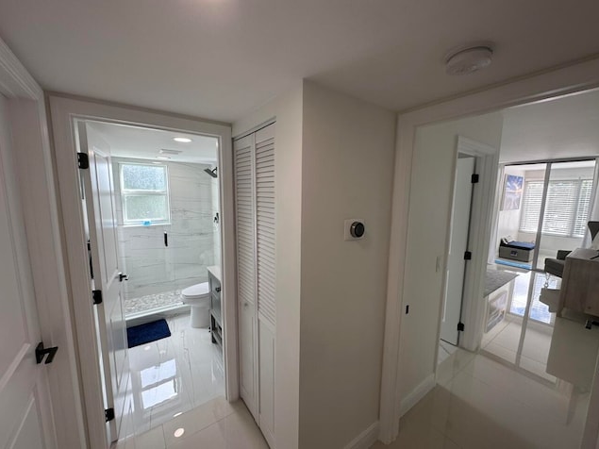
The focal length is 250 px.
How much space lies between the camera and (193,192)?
3.87 meters

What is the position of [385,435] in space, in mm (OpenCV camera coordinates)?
(594, 1461, 1708)

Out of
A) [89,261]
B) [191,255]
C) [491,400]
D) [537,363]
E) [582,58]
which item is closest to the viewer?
[582,58]

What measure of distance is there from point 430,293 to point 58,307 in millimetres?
2418

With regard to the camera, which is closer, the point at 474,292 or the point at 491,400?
the point at 491,400

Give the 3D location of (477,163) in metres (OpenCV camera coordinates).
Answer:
(1.78, -0.61, 2.47)

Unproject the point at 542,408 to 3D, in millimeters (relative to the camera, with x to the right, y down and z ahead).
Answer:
(1945, 1474, 1973)

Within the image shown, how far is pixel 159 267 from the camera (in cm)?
369

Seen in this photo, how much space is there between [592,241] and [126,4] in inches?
261

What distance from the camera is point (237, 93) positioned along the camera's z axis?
1261 millimetres

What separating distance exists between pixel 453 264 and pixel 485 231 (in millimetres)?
454

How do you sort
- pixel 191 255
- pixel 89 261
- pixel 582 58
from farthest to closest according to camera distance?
pixel 191 255, pixel 89 261, pixel 582 58

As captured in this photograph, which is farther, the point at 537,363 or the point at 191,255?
the point at 191,255

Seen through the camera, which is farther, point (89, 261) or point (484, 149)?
point (484, 149)

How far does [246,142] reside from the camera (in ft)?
5.43

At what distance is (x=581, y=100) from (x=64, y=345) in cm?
339

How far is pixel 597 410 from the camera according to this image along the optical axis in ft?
3.62

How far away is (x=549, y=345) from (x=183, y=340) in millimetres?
4292

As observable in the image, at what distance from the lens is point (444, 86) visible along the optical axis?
45.4 inches

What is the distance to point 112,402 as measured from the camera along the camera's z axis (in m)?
1.68

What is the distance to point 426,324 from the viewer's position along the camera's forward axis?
6.78 feet

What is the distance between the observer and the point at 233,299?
6.47 ft

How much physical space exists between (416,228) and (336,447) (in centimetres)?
151
